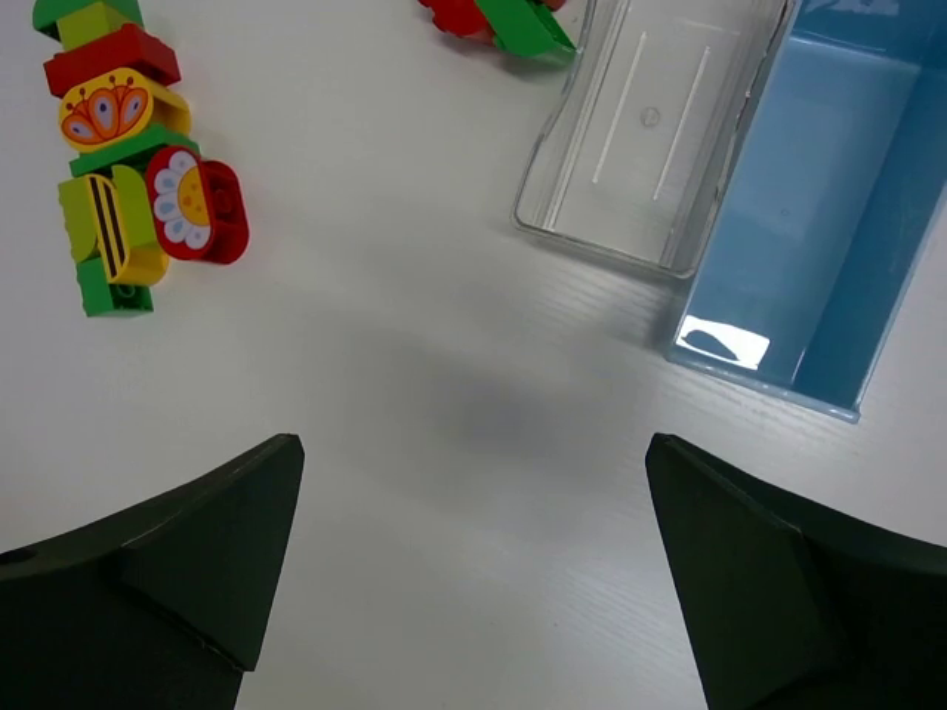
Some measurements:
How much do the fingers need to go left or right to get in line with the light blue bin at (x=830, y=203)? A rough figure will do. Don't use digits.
right by seventeen centimetres
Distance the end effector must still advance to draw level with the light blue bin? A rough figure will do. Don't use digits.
sixteen centimetres
